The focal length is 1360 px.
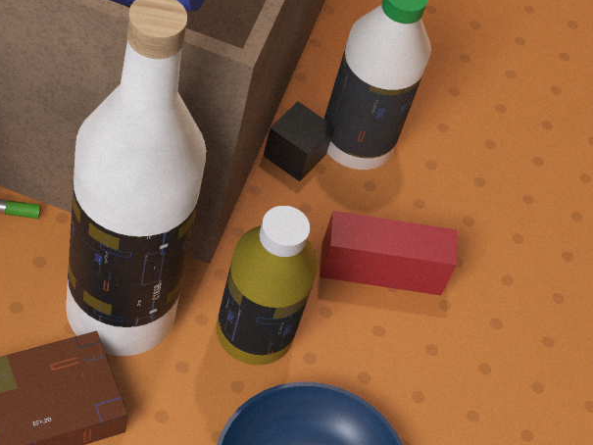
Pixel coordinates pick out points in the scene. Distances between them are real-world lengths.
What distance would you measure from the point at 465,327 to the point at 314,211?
14.3 centimetres

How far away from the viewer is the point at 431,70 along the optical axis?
1121mm

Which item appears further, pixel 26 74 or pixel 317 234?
pixel 317 234

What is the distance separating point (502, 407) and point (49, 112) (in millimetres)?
374

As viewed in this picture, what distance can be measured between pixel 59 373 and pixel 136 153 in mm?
194

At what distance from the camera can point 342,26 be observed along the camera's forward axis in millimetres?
1131

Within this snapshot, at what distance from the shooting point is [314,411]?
0.914 m

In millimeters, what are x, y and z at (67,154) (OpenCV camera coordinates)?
(-156, -46, 928)

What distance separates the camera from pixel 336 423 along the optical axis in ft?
2.998

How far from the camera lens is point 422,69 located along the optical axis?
0.970 m

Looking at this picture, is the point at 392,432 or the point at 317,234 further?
the point at 317,234

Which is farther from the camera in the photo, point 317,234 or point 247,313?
point 317,234

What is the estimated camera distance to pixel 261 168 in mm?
1035

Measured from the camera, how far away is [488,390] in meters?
0.960

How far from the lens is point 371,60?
3.133 ft

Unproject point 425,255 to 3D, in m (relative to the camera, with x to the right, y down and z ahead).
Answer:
(0.092, 0.023, 0.963)

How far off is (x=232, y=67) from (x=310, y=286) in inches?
6.24
